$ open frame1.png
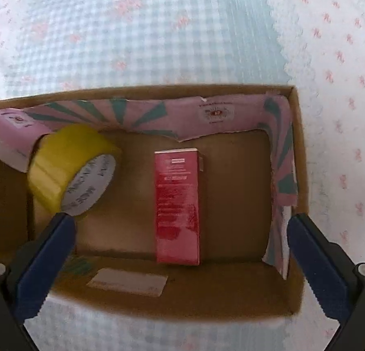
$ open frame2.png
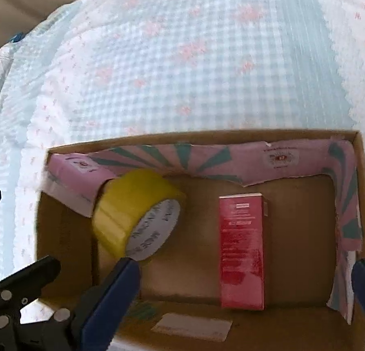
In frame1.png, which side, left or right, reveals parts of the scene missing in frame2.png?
right
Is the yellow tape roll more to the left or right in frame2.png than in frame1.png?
right
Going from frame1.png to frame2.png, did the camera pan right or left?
left
